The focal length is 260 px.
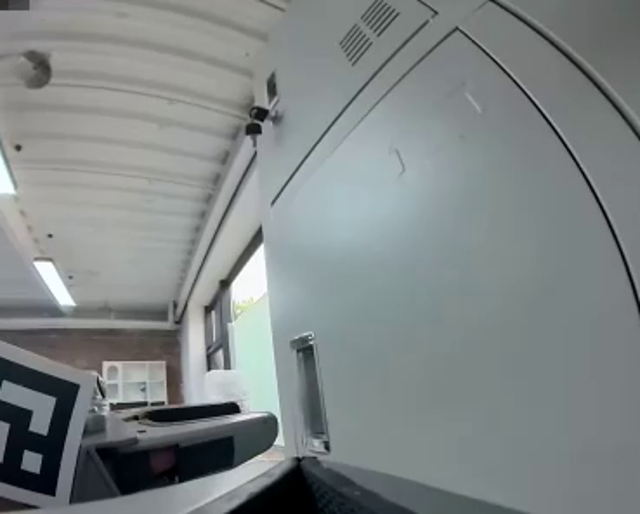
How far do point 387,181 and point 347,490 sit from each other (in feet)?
0.57

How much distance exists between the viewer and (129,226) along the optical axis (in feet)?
7.25

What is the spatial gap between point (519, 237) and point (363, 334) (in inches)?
4.32

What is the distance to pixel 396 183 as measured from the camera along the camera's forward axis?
173 mm

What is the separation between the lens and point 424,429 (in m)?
0.12

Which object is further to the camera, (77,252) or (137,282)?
(137,282)

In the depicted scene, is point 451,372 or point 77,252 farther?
point 77,252

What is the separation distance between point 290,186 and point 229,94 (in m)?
1.66

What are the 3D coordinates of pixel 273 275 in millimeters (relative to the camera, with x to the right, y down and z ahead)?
(-54, 20, 304)

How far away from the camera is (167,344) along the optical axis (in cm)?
355.2

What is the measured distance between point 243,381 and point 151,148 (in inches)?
67.32

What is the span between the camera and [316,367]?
207 millimetres

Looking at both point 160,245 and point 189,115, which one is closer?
point 189,115

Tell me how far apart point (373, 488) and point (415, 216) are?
14.1 cm

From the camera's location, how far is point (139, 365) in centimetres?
316.0

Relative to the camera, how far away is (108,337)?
314.2 cm

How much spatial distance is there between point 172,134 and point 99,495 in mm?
2065

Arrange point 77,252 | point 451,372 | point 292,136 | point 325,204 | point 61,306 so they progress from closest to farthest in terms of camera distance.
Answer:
point 451,372 < point 325,204 < point 292,136 < point 77,252 < point 61,306

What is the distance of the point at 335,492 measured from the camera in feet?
0.21

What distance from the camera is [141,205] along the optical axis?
206.7cm

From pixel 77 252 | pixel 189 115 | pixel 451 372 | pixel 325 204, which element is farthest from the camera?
pixel 77 252

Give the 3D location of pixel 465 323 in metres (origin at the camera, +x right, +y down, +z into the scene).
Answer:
(0.072, 0.030, 0.117)

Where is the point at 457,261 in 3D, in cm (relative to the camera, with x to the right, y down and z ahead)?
(7.0, 0.0, 12.9)
